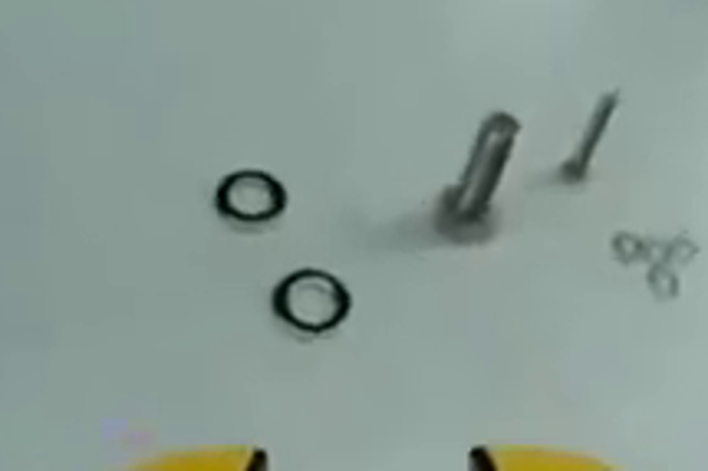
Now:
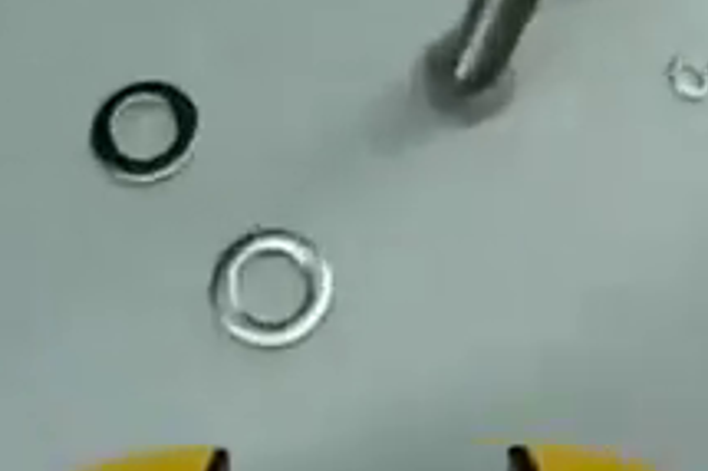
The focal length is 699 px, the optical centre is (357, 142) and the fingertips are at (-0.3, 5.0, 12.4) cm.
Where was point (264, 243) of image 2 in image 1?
[313, 280]
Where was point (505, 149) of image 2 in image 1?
[486, 266]
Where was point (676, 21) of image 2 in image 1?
[631, 209]
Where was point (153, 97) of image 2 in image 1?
[259, 181]
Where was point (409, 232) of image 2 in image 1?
[410, 295]
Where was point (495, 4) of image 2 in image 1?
[484, 158]
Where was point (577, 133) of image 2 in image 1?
[539, 267]
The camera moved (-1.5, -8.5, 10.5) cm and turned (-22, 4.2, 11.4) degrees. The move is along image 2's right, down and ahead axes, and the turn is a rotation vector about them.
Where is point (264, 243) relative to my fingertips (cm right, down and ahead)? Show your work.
Same point in image 1: (313, 280)
Lens distortion: small
With the camera's turn undone = (313, 280) rotated by (22, -4.2, -11.4) degrees = (263, 21)
Disparity in y = 21 - 243 = -222 px
Pixels from centre = 21 - 142 = -121 px
Depth = (focal length × move down - pixels from centre × move ahead) / disparity = (699 × (-8.5) - (-121) × 10.5) / (-222) = (-5941.5 - (-1270.5)) / (-222) = -4671 / (-222) = 21.0 cm
Right of the camera = (x - centre x) × depth / focal length = (264 - 357) × 21.0 / 699 = -2.8 cm
Down from the camera = (y - centre y) × depth / focal length = (243 - 142) × 21.0 / 699 = 3.0 cm
Offset = (right, down, depth) - fingertips = (-2.8, 3.0, 21.0) - (-0.3, 5.0, 12.4) = (-2.5, -2.0, 8.6) cm
Between the fingers? no
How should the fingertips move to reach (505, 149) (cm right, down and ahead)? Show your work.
Same point in image 1: (486, 266)
Lens distortion: small
With the camera's turn undone = (486, 266) rotated by (22, -4.2, -11.4) degrees = (430, -27)
Disparity in y = -27 - 149 = -176 px
Pixels from centre = -27 - 142 = -169 px
Depth = (focal length × move down - pixels from centre × move ahead) / disparity = (699 × (-8.5) - (-169) × 10.5) / (-176) = (-5941.5 - (-1774.5)) / (-176) = -4167 / (-176) = 23.7 cm
Right of the camera = (x - centre x) × depth / focal length = (505 - 357) × 23.7 / 699 = 5.0 cm
Down from the camera = (y - centre y) × depth / focal length = (149 - 142) × 23.7 / 699 = 0.2 cm
Offset = (right, down, depth) - fingertips = (5.0, 0.2, 23.7) - (-0.3, 5.0, 12.4) = (5.3, -4.8, 11.3) cm
Between the fingers? no
